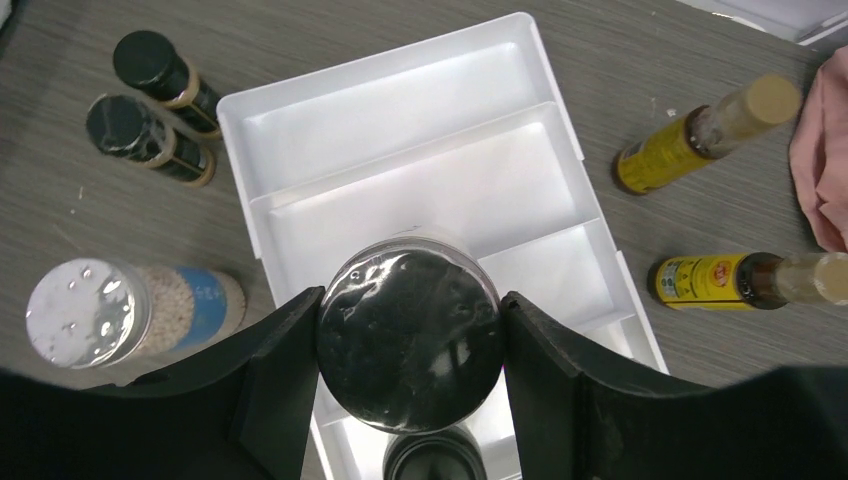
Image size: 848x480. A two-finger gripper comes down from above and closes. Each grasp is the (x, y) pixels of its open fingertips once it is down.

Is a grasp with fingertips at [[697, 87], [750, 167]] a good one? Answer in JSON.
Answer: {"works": true}

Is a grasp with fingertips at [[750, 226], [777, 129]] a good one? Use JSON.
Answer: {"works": false, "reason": "slips"}

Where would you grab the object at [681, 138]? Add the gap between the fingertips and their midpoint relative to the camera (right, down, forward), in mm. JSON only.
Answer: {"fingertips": [[703, 89], [749, 162]], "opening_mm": 52, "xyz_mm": [187, -73, 260]}

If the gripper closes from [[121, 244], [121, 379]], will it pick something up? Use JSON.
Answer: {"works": true}

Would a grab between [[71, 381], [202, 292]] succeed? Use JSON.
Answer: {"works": true}

